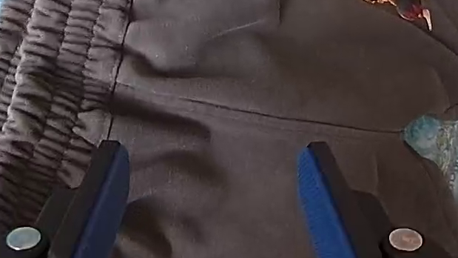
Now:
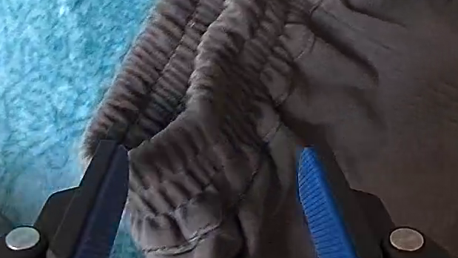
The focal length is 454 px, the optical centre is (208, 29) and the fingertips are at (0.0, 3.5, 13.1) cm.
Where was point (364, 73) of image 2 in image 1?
[185, 133]
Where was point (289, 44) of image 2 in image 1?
[85, 133]
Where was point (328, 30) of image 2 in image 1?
[133, 103]
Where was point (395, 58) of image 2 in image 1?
[222, 106]
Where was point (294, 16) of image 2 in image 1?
[88, 102]
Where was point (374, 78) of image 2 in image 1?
[200, 133]
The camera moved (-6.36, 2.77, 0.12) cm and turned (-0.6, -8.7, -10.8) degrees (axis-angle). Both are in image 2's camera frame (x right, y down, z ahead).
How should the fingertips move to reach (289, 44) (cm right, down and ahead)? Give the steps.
In image 1: (85, 133)
Lens distortion: small
Without the rotation = (85, 133) rotated by (0.6, 8.7, 10.8) degrees = (140, 107)
Shift in x = 140 - 289 = -149 px
Pixels from centre = 140 - 208 = -68 px
Depth = (focal length * move right - pixels from centre * move ahead) / shift = (454 * (-6.36) - (-68) * 0.12) / (-149) = (-2887.44 - (-8.16)) / (-149) = -2879.28 / (-149) = 19.3 cm
Right of the camera = (x - centre x) * depth / focal length = (289 - 208) * 19.3 / 454 = 3.4 cm
Down from the camera = (y - centre y) * depth / focal length = (44 - 29) * 19.3 / 454 = 0.6 cm
From the fingertips = (right, down, depth) - fingertips = (3.4, 0.6, 19.3) - (0.0, 3.5, 13.1) = (3.4, -2.9, 6.2) cm
Between the fingers? no
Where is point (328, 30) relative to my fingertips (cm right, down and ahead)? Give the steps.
In image 1: (133, 103)
Lens distortion: small
Without the rotation = (133, 103) rotated by (0.6, 8.7, 10.8) degrees = (190, 88)
Shift in x = 190 - 328 = -138 px
Pixels from centre = 190 - 208 = -18 px
Depth = (focal length * move right - pixels from centre * move ahead) / shift = (454 * (-6.36) - (-18) * 0.12) / (-138) = (-2887.44 - (-2.16)) / (-138) = -2885.28 / (-138) = 20.9 cm
Right of the camera = (x - centre x) * depth / focal length = (328 - 208) * 20.9 / 454 = 5.5 cm
Down from the camera = (y - centre y) * depth / focal length = (30 - 29) * 20.9 / 454 = 0.0 cm
From the fingertips = (right, down, depth) - fingertips = (5.5, 0.0, 20.9) - (0.0, 3.5, 13.1) = (5.5, -3.5, 7.8) cm
Between the fingers? no
